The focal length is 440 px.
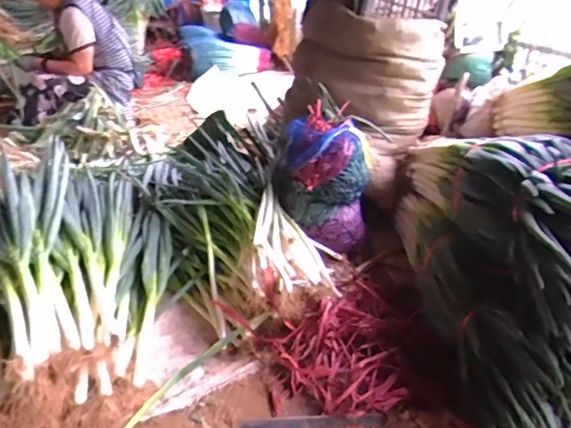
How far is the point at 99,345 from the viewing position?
40.73 inches

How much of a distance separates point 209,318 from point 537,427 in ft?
2.694

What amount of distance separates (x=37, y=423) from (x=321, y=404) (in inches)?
24.10

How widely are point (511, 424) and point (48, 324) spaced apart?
102.5cm

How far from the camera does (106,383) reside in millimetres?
1008

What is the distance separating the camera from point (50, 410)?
0.920 metres

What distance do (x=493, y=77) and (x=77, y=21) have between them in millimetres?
1908

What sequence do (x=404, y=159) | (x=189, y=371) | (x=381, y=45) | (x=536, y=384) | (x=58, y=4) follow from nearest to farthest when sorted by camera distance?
(x=536, y=384), (x=189, y=371), (x=381, y=45), (x=404, y=159), (x=58, y=4)

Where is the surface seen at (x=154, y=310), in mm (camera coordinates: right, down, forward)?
(-374, 276, 1258)

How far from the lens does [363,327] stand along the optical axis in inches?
45.90

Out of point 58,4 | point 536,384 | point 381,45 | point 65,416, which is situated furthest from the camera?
point 58,4

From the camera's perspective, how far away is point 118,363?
1062mm

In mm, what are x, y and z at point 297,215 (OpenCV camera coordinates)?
(39, 5, 1411)

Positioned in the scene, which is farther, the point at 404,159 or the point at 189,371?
the point at 404,159

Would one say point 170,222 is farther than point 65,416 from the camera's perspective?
Yes

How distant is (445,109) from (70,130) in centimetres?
164.1

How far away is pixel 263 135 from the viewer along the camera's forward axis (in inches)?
79.19

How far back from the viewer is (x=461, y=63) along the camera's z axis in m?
1.558

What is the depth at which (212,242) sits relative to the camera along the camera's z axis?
1356 millimetres

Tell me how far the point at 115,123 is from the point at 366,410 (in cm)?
178.5

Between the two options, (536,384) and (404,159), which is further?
(404,159)

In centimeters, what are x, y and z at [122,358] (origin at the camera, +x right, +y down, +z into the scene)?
(-39.7, 35.3, 107.6)

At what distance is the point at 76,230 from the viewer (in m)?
1.304
